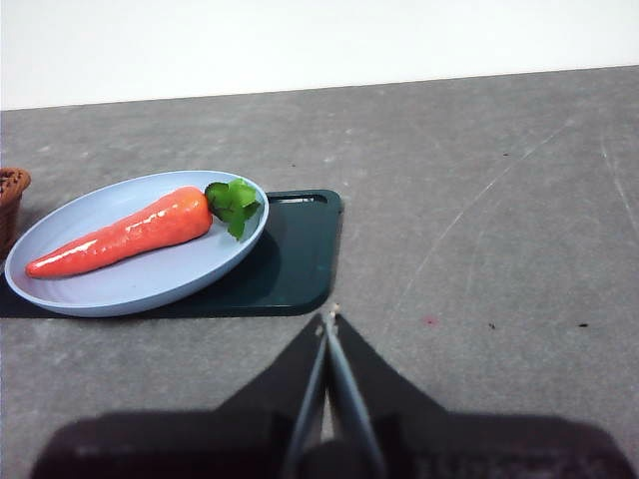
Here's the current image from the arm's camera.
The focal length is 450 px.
Tell me if pixel <590, 72> is beyond 40 centimetres from the camera. Return a boolean.
Answer: true
Is the separation between pixel <394, 16> and the camera under 100 centimetres? Return a boolean.
Answer: true
what depth is pixel <422, 352> at
Answer: 27 centimetres
